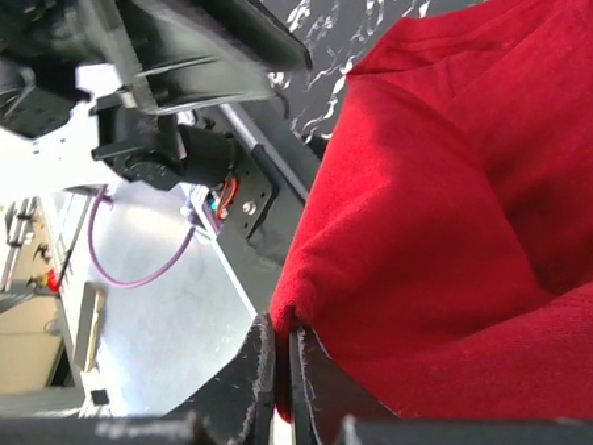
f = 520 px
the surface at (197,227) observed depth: 63.6 cm
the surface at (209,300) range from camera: 59.8 cm
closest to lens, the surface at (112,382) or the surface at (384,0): the surface at (384,0)
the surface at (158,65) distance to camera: 29.1 cm
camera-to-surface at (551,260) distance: 29.8 cm
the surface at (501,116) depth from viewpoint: 33.8 cm
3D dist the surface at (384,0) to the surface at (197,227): 33.4 cm
